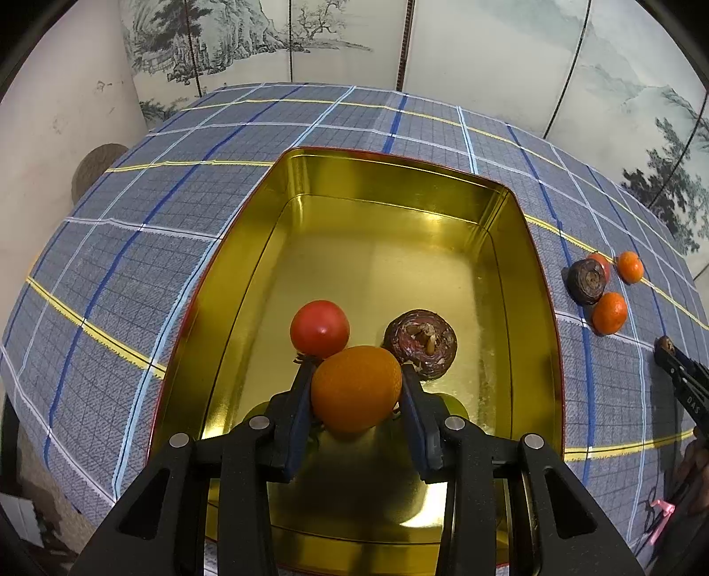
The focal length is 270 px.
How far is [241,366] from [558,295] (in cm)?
24.4

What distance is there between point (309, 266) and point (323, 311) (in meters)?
0.057

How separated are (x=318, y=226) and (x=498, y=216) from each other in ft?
0.467

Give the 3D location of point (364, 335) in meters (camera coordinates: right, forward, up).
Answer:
(0.006, 0.158, -0.021)

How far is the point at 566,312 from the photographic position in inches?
6.93

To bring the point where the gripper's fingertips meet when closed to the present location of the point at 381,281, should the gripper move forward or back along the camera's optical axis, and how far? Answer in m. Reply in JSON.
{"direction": "forward", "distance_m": 0.047}

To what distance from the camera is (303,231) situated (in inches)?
7.70

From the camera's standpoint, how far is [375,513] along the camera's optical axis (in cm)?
10.7

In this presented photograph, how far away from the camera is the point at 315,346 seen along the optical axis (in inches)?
5.13

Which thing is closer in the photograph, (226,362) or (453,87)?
(226,362)

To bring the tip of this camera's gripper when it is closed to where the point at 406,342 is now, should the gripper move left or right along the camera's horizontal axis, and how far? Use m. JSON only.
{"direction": "right", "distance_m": 0.026}

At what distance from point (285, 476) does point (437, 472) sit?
43 mm

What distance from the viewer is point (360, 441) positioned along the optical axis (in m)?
0.127

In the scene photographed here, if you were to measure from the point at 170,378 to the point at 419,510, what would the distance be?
0.448 ft

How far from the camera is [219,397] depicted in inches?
5.17

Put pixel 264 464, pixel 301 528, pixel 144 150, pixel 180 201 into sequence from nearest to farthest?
1. pixel 264 464
2. pixel 301 528
3. pixel 180 201
4. pixel 144 150

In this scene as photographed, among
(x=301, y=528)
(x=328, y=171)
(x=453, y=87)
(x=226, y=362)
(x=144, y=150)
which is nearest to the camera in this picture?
(x=301, y=528)

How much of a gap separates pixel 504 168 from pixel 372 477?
36.0cm

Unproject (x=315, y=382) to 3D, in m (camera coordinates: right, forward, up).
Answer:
(-0.015, 0.099, -0.031)

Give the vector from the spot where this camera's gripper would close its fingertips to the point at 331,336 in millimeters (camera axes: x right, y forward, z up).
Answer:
(-11, 1, 17)

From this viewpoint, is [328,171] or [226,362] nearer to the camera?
[226,362]

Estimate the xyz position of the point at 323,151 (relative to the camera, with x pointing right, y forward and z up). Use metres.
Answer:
(-0.023, 0.178, 0.109)

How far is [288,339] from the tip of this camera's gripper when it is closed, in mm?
46

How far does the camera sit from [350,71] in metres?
0.672

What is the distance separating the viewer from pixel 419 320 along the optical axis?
139mm

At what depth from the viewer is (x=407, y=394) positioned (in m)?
0.095
